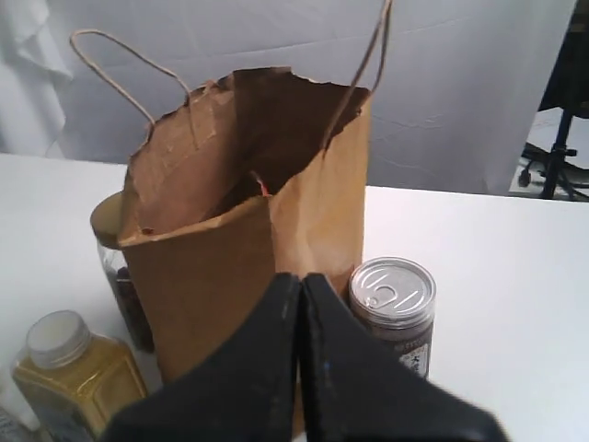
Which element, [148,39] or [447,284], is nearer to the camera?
[447,284]

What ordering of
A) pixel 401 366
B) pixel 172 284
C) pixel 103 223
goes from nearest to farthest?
pixel 401 366, pixel 172 284, pixel 103 223

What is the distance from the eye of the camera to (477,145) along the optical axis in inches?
41.51

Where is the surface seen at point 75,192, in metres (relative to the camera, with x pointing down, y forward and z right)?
(-0.018, 0.813, -0.389)

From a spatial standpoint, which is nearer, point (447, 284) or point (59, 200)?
point (447, 284)

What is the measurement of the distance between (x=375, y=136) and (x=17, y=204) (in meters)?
0.75

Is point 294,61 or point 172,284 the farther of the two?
point 294,61

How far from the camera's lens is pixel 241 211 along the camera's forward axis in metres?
0.28

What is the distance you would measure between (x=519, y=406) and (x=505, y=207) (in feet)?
1.09

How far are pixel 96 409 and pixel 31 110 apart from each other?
3.268 feet

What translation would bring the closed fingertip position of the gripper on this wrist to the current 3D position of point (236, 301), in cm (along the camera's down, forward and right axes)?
(3.5, 19.8, -4.1)

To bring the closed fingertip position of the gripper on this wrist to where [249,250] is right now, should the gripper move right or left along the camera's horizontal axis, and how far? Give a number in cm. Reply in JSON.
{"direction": "left", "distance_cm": 3.0}

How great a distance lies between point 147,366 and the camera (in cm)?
49.6

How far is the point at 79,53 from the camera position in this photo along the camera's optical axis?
3.516ft

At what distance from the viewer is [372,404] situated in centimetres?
5.9

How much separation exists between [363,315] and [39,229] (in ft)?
1.89

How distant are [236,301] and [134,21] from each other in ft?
2.96

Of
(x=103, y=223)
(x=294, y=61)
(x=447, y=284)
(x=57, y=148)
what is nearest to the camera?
(x=103, y=223)

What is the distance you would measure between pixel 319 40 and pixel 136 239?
0.80 metres

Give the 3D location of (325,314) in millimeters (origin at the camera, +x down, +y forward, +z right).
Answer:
(23, 92, 6)

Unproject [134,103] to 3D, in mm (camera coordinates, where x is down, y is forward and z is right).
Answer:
(-245, 1122, -391)

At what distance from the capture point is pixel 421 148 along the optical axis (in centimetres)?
109.1

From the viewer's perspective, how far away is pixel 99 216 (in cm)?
46.1

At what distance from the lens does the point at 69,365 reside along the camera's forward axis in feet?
1.16

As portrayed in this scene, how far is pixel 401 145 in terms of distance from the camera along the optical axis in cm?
109.3

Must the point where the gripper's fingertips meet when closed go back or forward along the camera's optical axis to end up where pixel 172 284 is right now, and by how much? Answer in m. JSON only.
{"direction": "forward", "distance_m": 0.188}

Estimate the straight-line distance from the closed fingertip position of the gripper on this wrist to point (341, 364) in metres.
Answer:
0.05
